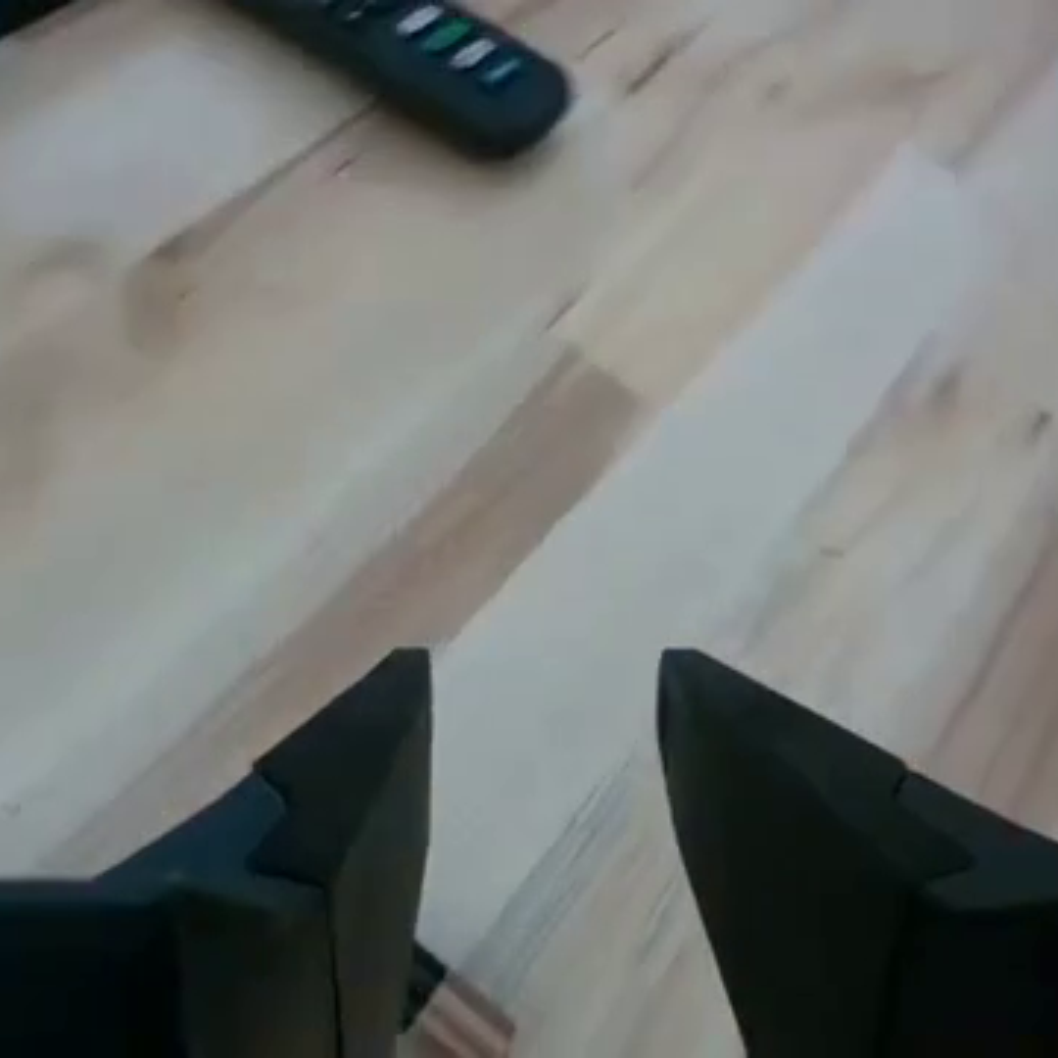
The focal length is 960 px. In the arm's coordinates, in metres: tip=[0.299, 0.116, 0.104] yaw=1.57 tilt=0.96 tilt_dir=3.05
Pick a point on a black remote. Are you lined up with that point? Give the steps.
Black remote: pixel (448, 69)
Spot straight below the gripper: (447, 913)
Error right in the image ≈ -0.005 m
Error up in the image ≈ 0.231 m
Image right, in the arm's axes = (cos(yaw), sin(yaw)) = (cos(1.57), sin(1.57)) = (0.001, 1.000)
Image up, in the arm's axes = (-sin(yaw), cos(yaw)) = (-1.000, 0.001)
Move = error right × image right + error up × image up = -0.005 × (0.001, 1.000) + 0.231 × (-1.000, 0.001) = (-0.231, -0.005) m
Target = tip + move = (0.299, 0.116) + (-0.231, -0.005) = (0.068, 0.111) m
Distance to move = √((-0.231)² + (-0.005)²) = 0.231 m
Lined up (within 0.02 m)? 0.231 ≥ 0.02, so no
